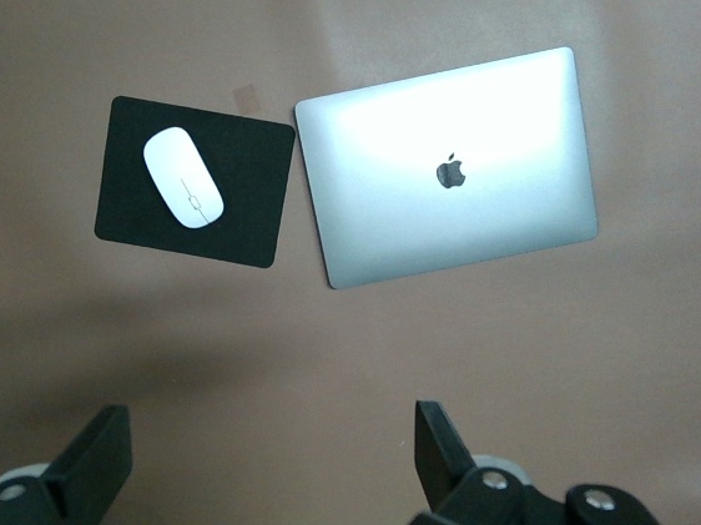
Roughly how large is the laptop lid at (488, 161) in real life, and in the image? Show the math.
Actual span ≈ 30.0 cm
Edges: (312, 196), (584, 142)
Span in the image = √((584 − 312)² + (196 − 142)²) = 277 px
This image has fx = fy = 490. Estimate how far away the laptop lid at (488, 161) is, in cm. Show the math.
Depth = focal length × actual span / span in the image = 490 × 30.0 / 277 = 53.1 cm
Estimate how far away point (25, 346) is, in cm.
56.6
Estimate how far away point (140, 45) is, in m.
0.524
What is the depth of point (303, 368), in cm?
56.2
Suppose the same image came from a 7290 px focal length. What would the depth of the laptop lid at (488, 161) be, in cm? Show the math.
Depth = focal length × actual span / span in the image = 7290 × 30.0 / 277 = 789.5 cm
